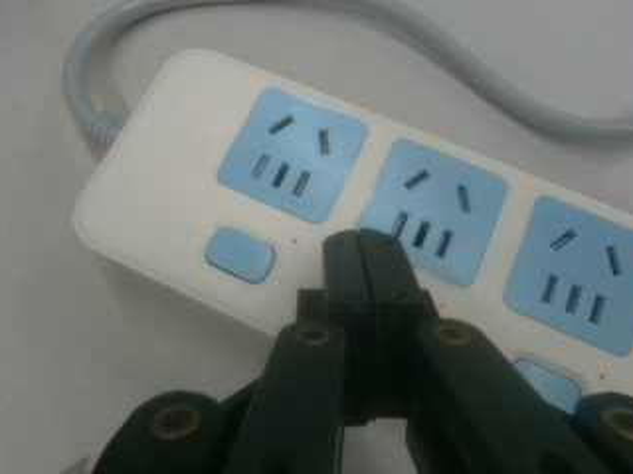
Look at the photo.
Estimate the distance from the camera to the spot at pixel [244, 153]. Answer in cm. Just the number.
12.3
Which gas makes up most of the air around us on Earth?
Nitrogen makes up most of Earth's air.
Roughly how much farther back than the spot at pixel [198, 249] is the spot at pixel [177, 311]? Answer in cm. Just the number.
2.5
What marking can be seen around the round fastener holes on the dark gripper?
Each hole has a brownish, brass-like ring around it.
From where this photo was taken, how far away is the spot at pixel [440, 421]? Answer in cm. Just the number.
6.3
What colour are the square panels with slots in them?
The square panels are light blue.
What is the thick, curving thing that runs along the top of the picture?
It is an electrical cord.
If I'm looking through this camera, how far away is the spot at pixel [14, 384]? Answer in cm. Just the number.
13.6
